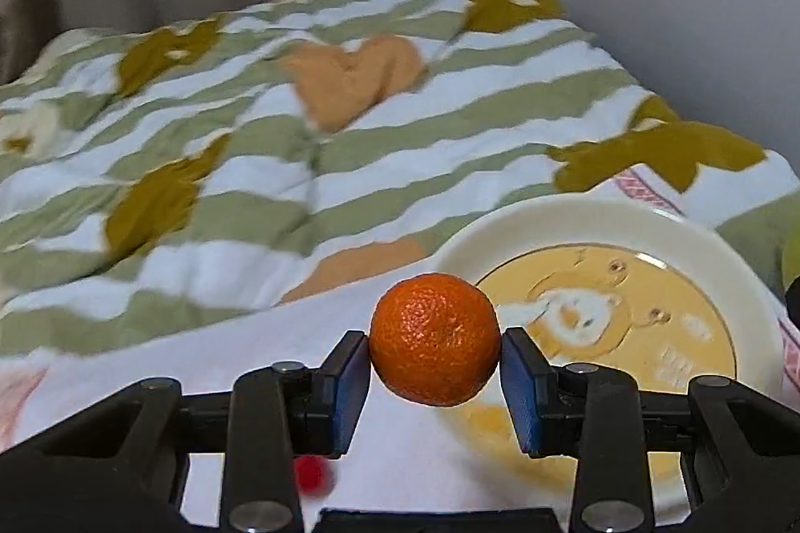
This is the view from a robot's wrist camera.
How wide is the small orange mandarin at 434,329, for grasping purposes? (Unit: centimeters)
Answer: 3.1 cm
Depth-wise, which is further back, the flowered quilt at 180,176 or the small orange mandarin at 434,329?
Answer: the flowered quilt
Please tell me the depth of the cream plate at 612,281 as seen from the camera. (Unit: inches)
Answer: 13.7 in
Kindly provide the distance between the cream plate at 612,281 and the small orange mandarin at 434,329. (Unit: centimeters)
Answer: 23.5 cm
